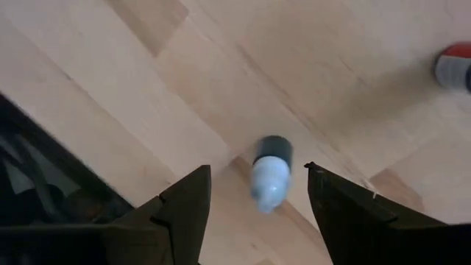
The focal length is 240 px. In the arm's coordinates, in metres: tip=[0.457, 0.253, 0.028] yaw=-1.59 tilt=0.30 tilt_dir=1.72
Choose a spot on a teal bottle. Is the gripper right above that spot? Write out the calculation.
Teal bottle: at (270, 173)
Spot straight below the gripper: (262, 173)
Error right in the image ≈ 0.005 m
Error up in the image ≈ 0.005 m
Image right, in the arm's axes = (cos(yaw), sin(yaw)) = (cos(-1.59), sin(-1.59)) = (-0.019, -1.000)
Image up, in the arm's axes = (-sin(yaw), cos(yaw)) = (1.000, -0.019)
Move = error right × image right + error up × image up = 0.005 × (-0.019, -1.000) + 0.005 × (1.000, -0.019) = (0.005, -0.005) m
New position = tip + move = (0.457, 0.253) + (0.005, -0.005) = (0.462, 0.248) m
Distance to move = √(0.005² + (-0.005)²) = 0.007 m
Lined up (within 0.02 m)? 0.007 < 0.02, so yes
